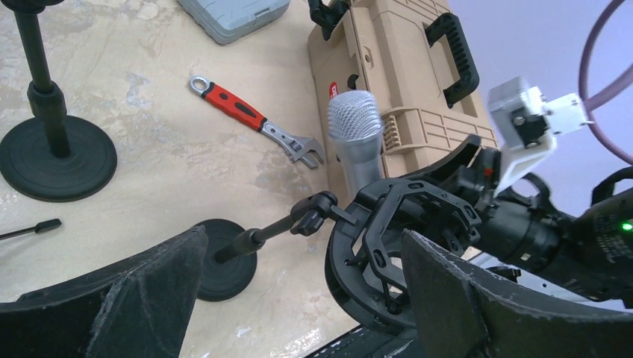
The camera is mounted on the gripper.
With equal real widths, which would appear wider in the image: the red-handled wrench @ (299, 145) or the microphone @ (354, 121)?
the microphone
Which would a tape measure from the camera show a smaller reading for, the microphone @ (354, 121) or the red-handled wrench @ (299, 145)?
the microphone
